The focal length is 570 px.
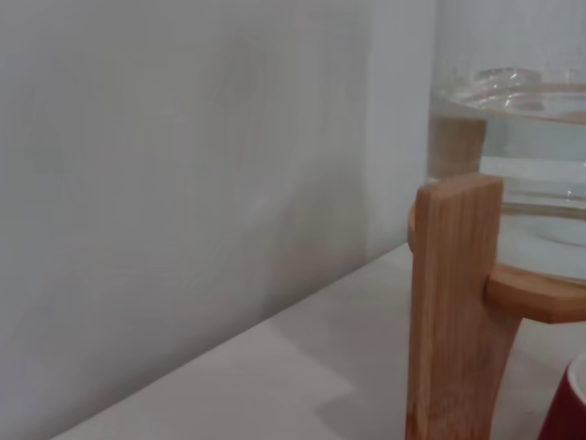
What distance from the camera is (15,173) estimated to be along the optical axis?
0.254 meters

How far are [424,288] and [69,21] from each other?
0.189 metres

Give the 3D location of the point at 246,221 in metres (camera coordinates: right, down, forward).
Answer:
(-0.029, 0.001, 0.360)

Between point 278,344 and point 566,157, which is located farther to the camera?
point 278,344

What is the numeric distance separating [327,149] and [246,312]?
0.406 ft

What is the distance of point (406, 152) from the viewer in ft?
1.512

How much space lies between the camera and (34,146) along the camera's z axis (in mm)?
257

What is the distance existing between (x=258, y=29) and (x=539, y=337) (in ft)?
0.829

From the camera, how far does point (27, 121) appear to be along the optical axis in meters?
0.252

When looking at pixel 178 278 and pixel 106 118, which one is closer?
pixel 106 118

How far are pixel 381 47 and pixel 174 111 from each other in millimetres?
172

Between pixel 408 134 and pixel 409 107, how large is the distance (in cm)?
2.2

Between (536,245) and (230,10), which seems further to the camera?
(230,10)

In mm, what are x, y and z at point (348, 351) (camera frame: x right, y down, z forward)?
(34, 81, 352)

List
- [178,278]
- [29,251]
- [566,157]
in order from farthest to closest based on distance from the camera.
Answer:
[178,278] > [29,251] > [566,157]

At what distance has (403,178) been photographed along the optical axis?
1.534 feet

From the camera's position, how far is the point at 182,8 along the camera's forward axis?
28.7cm

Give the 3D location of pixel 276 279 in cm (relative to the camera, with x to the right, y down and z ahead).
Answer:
(-1.1, 4.1, 39.6)

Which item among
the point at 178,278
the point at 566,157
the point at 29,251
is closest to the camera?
the point at 566,157

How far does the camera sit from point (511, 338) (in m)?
0.251

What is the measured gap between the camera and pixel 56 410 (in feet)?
0.998

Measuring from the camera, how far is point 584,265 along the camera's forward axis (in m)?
0.225

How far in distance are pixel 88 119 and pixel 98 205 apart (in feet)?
0.141
